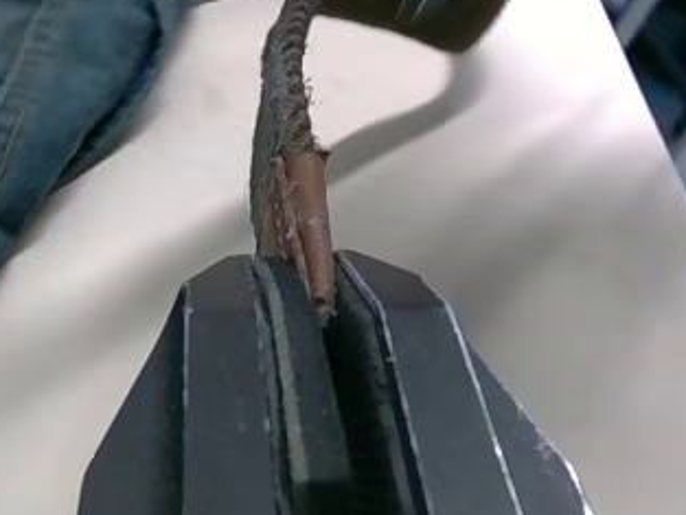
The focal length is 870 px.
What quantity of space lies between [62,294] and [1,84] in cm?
7.5

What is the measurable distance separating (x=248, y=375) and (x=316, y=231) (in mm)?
27

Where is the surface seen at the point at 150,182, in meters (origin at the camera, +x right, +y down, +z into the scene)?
(-0.058, -0.022, 0.256)

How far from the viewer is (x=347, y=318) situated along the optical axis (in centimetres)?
7.8

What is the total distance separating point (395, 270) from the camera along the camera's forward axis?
8.6 cm

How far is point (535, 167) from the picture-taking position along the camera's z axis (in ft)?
1.112

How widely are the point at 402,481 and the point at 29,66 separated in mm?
232

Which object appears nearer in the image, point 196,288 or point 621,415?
point 196,288

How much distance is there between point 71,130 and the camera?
0.238 meters

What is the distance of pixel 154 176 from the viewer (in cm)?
25.9

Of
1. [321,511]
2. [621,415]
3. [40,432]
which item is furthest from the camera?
[621,415]

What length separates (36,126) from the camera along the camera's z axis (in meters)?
0.234

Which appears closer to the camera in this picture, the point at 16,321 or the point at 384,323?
the point at 384,323

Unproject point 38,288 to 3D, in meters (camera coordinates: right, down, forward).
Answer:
(-0.076, 0.008, 0.209)

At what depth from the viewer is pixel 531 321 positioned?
265 mm

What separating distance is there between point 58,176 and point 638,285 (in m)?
0.191

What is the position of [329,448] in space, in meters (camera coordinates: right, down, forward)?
(-0.001, 0.014, 0.064)

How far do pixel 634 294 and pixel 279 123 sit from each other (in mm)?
216

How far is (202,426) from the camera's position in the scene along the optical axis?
6.3 centimetres

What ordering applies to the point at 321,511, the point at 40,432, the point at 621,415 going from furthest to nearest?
the point at 621,415
the point at 40,432
the point at 321,511

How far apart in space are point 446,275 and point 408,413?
20.4 centimetres

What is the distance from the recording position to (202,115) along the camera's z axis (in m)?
0.292

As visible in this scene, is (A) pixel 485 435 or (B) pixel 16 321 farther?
(B) pixel 16 321
